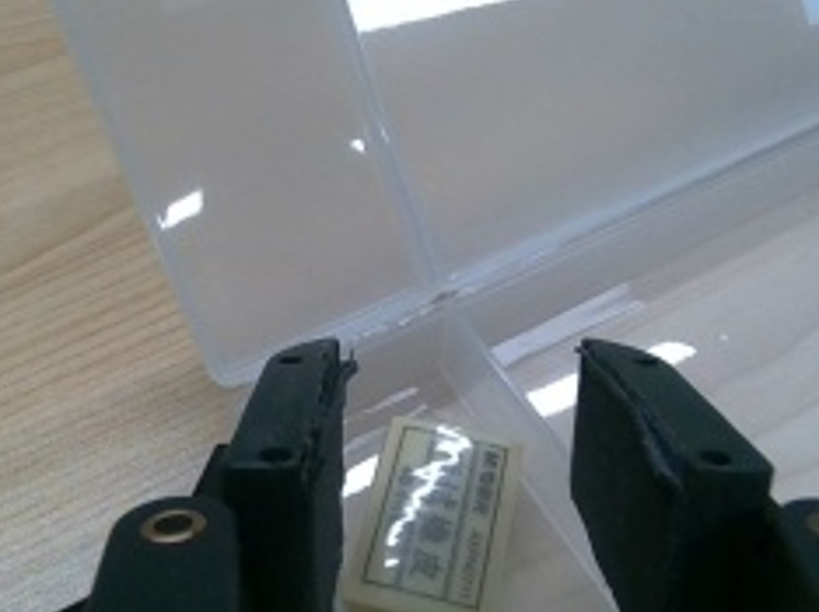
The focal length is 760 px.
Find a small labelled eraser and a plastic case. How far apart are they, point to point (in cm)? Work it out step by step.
Small labelled eraser: pixel (425, 578), depth: about 11.8 cm
Plastic case: pixel (736, 155), depth: about 15.8 cm
Offset across the image: about 10.2 cm
Depth offset = 15.8 - 11.8 = 4.0 cm
Distance = sqrt(offset across the image^2 + depth offset^2) = sqrt(10.2^2 + 4.0^2) = 11.0 cm
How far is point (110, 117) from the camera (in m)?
0.110
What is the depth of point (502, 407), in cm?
13.9
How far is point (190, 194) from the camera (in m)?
0.116
